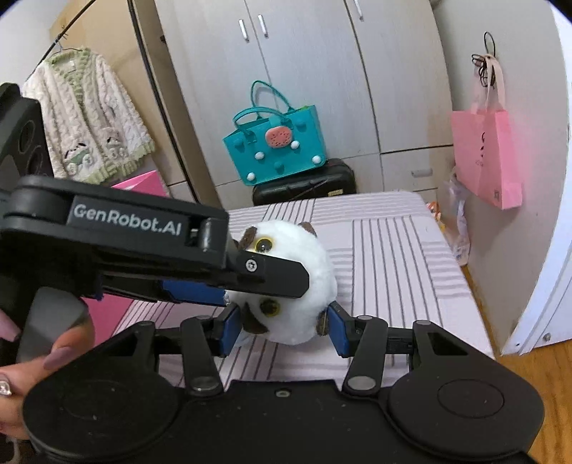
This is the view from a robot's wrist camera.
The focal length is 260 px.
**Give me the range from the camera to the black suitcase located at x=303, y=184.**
roughly 84.2 centimeters

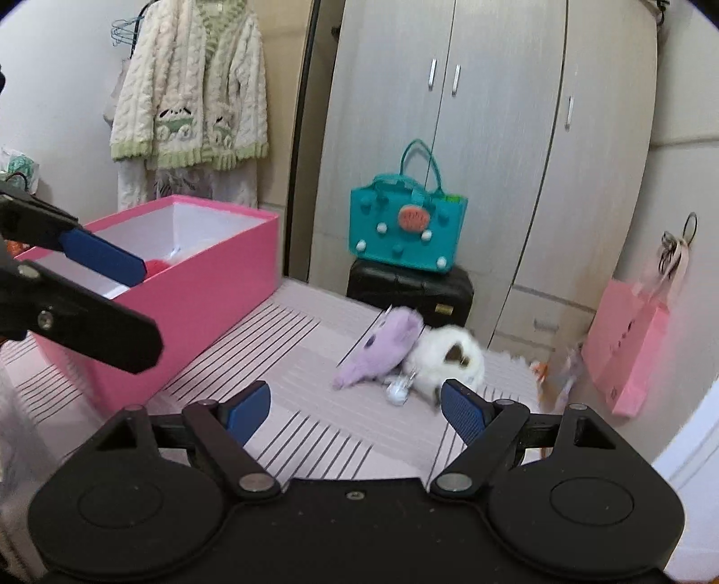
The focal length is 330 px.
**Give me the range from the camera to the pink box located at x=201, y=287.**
roughly 29.5 centimeters

